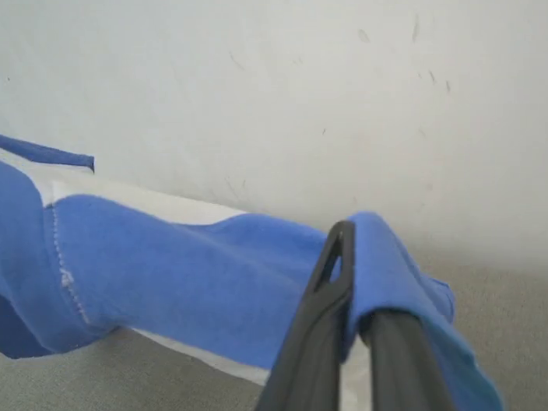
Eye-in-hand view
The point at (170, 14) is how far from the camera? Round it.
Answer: By my estimate, the point at (170, 14) is 23 inches from the camera.
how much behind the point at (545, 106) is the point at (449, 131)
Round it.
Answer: In this image, the point at (449, 131) is behind the point at (545, 106) by roughly 3 inches.
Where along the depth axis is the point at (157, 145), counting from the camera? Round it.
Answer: The picture puts the point at (157, 145) at a depth of 32 inches.
